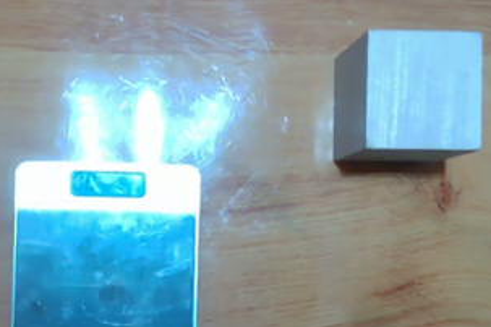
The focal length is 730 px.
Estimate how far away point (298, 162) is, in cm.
42.9
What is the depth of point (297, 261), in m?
0.43
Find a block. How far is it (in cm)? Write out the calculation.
Location: (407, 72)
Edges: (334, 96), (482, 96)
Span in the image = 482 - 334 = 148 px
Real span: about 7.7 cm
Distance from the camera = focal length * real span / span in the image = 730 * 7.7 / 148 = 38.0 cm
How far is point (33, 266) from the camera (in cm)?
41.2
